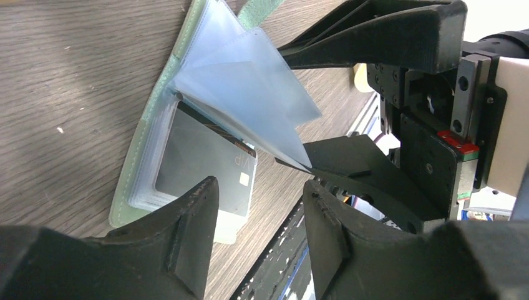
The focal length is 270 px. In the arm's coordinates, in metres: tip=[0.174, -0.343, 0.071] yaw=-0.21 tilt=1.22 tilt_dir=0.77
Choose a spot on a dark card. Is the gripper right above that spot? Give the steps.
Dark card: at (199, 169)
Spot straight below the gripper: (188, 179)
Error right in the image ≈ -0.006 m (measured in the arm's xy plane; from this camera angle, the point appears right of the landing spot)
Error up in the image ≈ 0.008 m
Image right, in the arm's axes = (cos(yaw), sin(yaw)) = (cos(-0.21), sin(-0.21)) = (0.978, -0.208)
Image up, in the arm's axes = (-sin(yaw), cos(yaw)) = (0.208, 0.978)
Move = error right · image right + error up · image up = -0.006 · (0.978, -0.208) + 0.008 · (0.208, 0.978) = (-0.004, 0.009) m
Target = tip + move = (0.174, -0.343) + (-0.004, 0.009) = (0.170, -0.334) m
Length of the move = √((-0.004)² + 0.009²) = 0.010 m
Lined up (within 0.02 m)? 0.010 < 0.02, so yes
